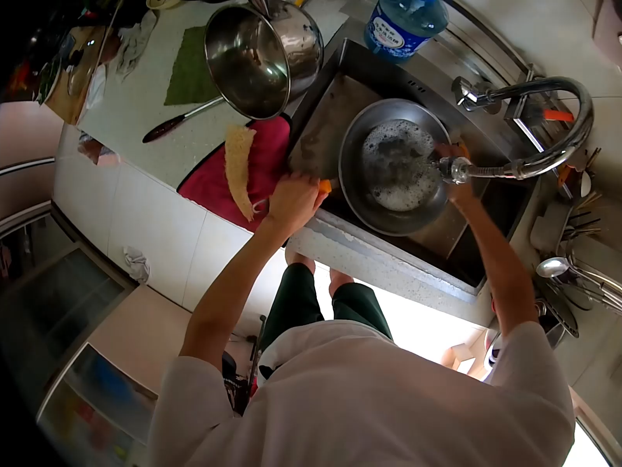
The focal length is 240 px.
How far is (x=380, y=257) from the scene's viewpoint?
0.520 meters

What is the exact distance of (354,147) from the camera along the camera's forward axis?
0.569m

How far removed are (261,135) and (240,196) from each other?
12.7cm

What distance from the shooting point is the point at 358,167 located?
60.1cm

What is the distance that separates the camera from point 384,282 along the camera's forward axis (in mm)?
539

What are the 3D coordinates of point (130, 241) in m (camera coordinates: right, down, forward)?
(-1.277, 0.069, 1.319)

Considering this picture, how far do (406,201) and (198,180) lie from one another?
1.768ft

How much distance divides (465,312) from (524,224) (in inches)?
12.72

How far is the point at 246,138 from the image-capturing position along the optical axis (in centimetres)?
39.7

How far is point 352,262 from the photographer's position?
0.525m

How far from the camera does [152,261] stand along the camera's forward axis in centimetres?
138.2

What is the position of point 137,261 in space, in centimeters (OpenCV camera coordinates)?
(-125.1, 20.2, 136.6)

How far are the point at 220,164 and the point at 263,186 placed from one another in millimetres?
100

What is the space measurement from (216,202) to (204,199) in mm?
30

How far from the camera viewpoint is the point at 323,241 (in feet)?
1.677

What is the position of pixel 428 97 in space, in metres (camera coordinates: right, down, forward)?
(0.271, -0.328, 0.453)

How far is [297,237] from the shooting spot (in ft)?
1.669
